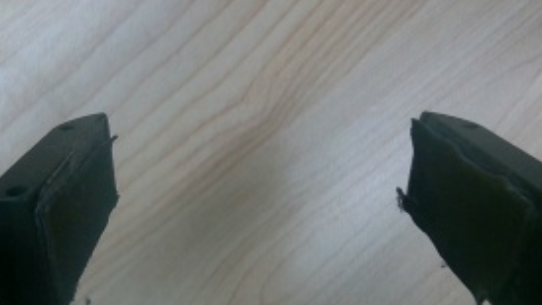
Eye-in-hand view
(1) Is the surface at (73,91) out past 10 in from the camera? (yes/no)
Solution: no
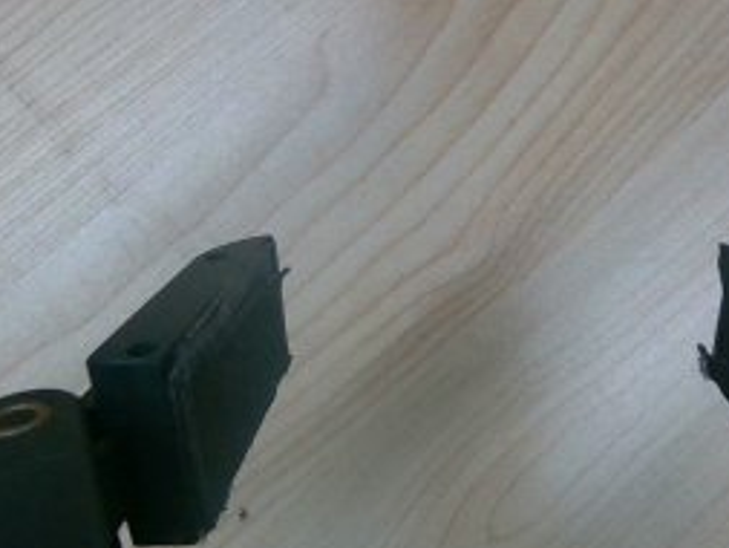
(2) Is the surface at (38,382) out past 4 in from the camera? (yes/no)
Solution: yes
